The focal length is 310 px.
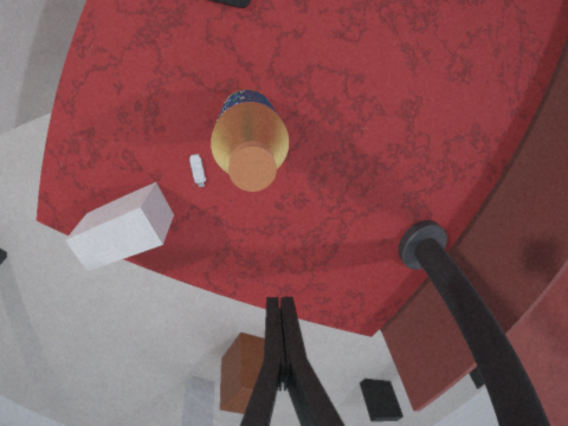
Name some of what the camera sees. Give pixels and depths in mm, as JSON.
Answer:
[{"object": "block", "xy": [122, 227], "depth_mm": 331}, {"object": "bottle", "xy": [246, 127], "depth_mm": 210}, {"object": "plug", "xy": [198, 169], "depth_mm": 382}]

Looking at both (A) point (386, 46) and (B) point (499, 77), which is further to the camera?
(B) point (499, 77)

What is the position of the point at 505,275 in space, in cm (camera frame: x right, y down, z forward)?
(38.8, 10.6, 43.4)

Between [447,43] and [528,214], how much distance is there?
1.058 ft

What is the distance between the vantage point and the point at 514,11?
1.041 ft

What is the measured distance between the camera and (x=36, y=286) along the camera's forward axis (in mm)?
1550

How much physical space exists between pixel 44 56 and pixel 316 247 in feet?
2.650

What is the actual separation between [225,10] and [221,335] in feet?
6.358

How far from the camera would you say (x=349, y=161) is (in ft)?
1.345

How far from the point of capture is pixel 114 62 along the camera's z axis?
0.304 meters

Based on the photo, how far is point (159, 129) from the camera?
355 millimetres

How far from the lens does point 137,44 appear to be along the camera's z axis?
0.984 feet

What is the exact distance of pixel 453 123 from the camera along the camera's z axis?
0.400m

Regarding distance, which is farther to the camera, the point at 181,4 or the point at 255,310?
the point at 255,310

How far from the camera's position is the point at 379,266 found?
509 millimetres

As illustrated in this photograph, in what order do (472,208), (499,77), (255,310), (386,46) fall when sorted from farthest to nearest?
(255,310)
(472,208)
(499,77)
(386,46)

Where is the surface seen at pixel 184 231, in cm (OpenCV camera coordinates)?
(-14.4, 2.7, 42.9)

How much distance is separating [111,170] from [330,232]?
1.078 feet
